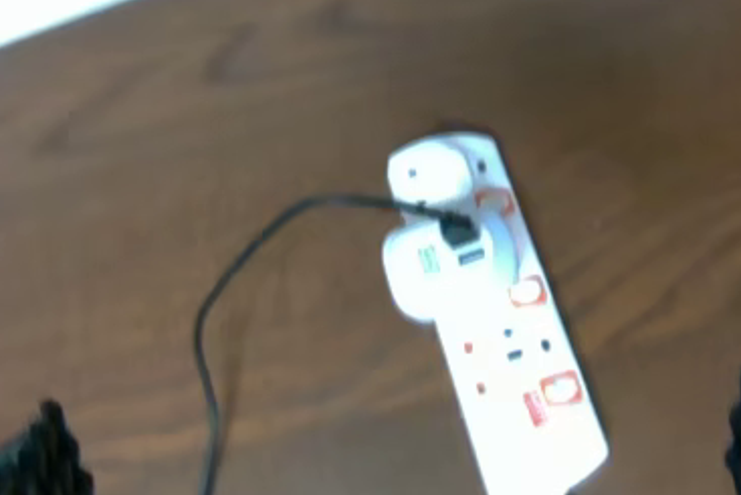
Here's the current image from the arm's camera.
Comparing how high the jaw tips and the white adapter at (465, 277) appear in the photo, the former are lower.
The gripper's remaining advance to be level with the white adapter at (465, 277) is 22 cm.
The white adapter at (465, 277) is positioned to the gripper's right.
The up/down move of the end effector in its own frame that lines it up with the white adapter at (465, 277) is 10 cm down.
